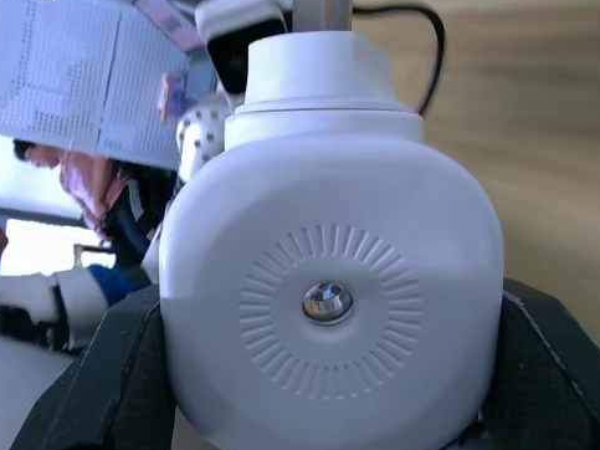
Operator: Nearer to camera: the spot at (584, 174), or the spot at (585, 376)?
Robot: It's the spot at (585, 376).
Operator: Distance between the spot at (485, 205) and the spot at (400, 366) please
A rough figure will do.
Robot: Straight line: 3 centimeters.
Operator: Compute the depth of the spot at (440, 156) in camera coordinates. A rough figure will do.
Robot: About 8 centimeters from the camera.
Operator: Give me the range from the camera to the spot at (393, 280). A rough figure will do.
Robot: Looks like 8 centimeters.
Operator: How far away from the viewer does the spot at (400, 366) sit? A rough figure will do.
Robot: Depth: 8 centimeters.
Operator: depth of the spot at (485, 205)
A rough figure will do.
Robot: Looks like 8 centimeters.
Operator: Less than 3.2 centimeters between the lens and the spot at (175, 302)? Reply YES or NO.
Robot: NO
Operator: If you stretched a string from the spot at (585, 376) straight to the spot at (440, 156), how long would it be? A rough figure will do.
Robot: Around 4 centimeters, point to point.
